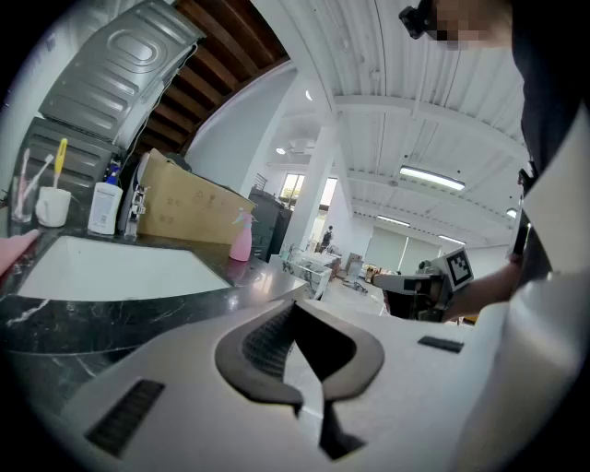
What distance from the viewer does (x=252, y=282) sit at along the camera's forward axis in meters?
0.387

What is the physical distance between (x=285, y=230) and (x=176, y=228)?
57.96 inches

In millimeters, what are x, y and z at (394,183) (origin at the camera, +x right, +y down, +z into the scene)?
(2032, -1034, 2400)

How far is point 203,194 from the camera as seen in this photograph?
52.8 cm

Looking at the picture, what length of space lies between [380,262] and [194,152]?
5.576 meters

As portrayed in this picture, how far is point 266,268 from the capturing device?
1.828 feet

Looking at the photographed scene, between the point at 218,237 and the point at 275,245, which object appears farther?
the point at 275,245

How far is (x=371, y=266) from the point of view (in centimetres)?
437.4

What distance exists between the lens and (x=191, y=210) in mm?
511

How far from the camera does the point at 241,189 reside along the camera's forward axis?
0.962 meters

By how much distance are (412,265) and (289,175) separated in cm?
529.5

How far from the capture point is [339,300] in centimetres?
271.1

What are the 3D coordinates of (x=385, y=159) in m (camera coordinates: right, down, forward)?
(1.802, -1.476, 2.271)

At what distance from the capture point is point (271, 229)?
5.180ft

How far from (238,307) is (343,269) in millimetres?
4863

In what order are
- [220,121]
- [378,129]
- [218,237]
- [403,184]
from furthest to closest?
[403,184] > [378,129] > [220,121] > [218,237]

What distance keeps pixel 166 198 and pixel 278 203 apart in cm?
115.1

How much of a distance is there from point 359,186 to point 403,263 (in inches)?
117.27

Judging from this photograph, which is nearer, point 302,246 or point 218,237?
point 218,237

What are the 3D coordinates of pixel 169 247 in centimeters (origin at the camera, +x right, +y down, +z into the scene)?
(-43.7, 4.6, 38.8)

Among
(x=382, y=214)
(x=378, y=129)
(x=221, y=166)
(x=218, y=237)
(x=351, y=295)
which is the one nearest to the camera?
(x=218, y=237)

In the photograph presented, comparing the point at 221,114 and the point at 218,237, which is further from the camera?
the point at 221,114

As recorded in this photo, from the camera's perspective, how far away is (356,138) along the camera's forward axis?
2097 millimetres
